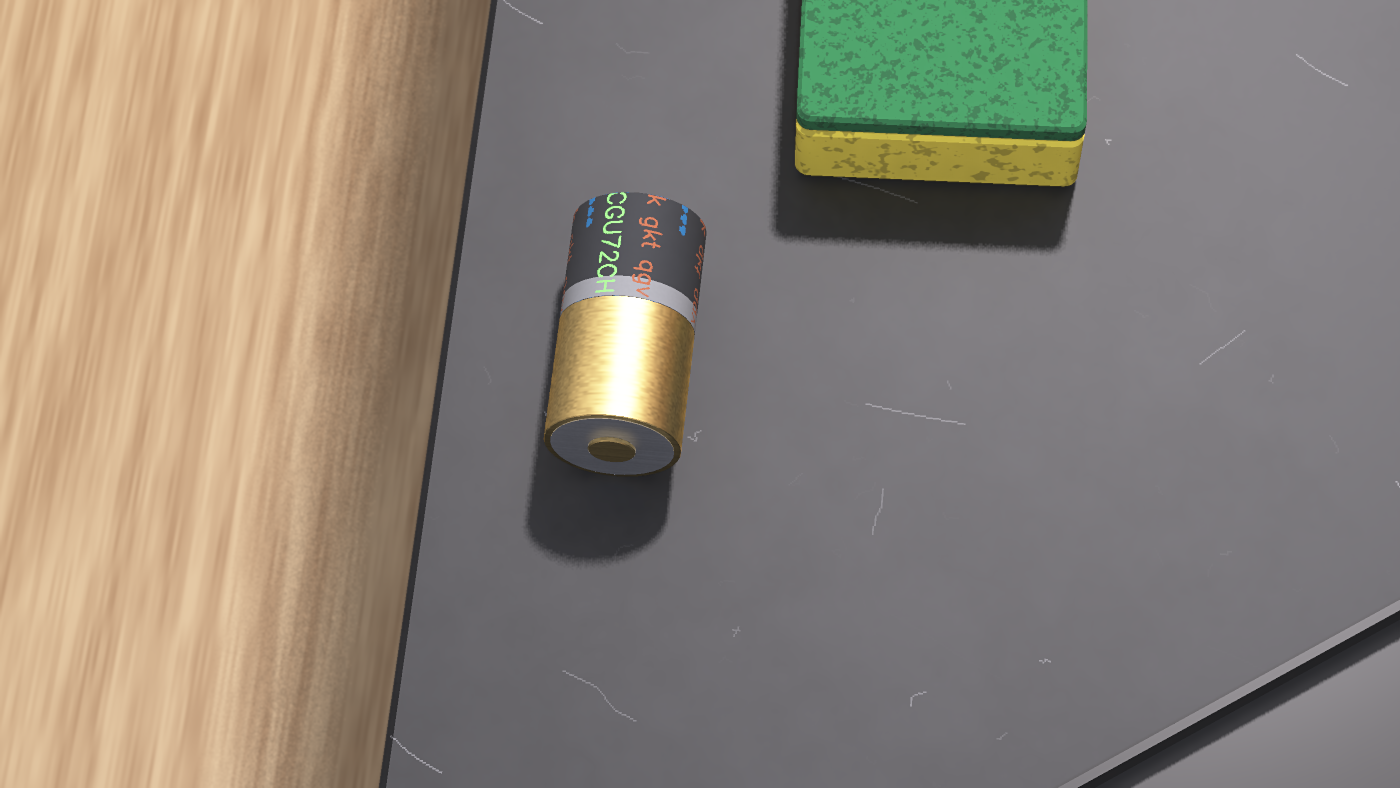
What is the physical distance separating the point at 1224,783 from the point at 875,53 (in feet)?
0.657

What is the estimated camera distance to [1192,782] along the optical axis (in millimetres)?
842

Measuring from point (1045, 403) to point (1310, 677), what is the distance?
9.4 centimetres

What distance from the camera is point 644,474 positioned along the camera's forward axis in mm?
879

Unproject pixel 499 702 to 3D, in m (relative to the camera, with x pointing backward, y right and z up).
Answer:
(-0.855, -0.047, -0.072)

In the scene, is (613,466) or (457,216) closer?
(613,466)

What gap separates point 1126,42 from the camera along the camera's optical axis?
937mm

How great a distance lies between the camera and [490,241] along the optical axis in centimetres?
91.1

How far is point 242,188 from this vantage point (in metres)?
1.636

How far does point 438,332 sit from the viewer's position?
160.2 centimetres

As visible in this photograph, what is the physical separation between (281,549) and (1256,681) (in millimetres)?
774

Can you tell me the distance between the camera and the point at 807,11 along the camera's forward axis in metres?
0.907

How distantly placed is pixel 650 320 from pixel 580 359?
0.063 feet

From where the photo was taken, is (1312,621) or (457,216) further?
(457,216)

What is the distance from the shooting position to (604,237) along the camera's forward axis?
875 millimetres

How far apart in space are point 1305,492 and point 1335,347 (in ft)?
0.134

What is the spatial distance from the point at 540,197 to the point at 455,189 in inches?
28.47

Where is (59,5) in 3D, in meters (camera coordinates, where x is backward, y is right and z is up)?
(-1.681, -0.296, 0.179)

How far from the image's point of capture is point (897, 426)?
887 millimetres

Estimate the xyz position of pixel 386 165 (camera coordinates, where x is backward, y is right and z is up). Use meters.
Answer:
(-1.641, -0.141, 0.103)

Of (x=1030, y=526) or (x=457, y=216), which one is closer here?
(x=1030, y=526)
